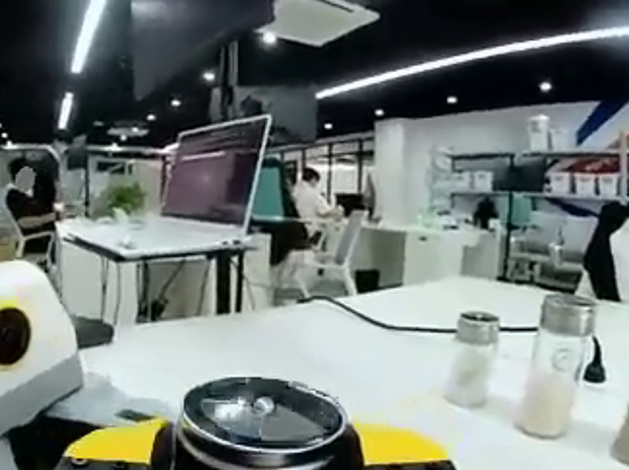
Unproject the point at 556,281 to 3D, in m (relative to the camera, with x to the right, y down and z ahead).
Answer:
(2.451, 0.444, 3.584)

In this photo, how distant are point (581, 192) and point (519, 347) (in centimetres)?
465.7

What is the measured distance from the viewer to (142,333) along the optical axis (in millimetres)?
525

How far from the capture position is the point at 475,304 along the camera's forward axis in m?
0.819

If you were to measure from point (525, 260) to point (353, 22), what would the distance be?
9.474 ft

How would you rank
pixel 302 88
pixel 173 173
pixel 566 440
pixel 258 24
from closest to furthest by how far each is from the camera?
pixel 566 440 < pixel 258 24 < pixel 173 173 < pixel 302 88

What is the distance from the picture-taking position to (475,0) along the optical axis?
3.019 meters

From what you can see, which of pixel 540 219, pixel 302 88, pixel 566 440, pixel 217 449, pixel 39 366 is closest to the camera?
pixel 217 449

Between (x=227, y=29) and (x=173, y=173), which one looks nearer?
(x=227, y=29)

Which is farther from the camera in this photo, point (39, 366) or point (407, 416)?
point (407, 416)

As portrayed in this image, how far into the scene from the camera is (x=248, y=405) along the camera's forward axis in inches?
4.09

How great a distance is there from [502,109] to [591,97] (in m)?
1.335

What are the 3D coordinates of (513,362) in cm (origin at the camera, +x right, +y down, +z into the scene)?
(27.2, 16.6, 48.4)

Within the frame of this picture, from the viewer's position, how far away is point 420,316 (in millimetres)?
722

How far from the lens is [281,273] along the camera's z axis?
2383 millimetres

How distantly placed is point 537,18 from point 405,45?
151.6cm

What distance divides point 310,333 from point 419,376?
7.83 inches

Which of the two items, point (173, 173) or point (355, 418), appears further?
point (173, 173)

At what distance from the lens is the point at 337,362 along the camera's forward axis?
48.6 cm

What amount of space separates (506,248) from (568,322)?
3.553m

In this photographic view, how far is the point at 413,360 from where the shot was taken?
49.7 centimetres

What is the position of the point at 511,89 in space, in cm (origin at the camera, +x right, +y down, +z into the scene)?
(273.4, -194.3, 486.5)

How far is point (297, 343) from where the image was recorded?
0.551 m
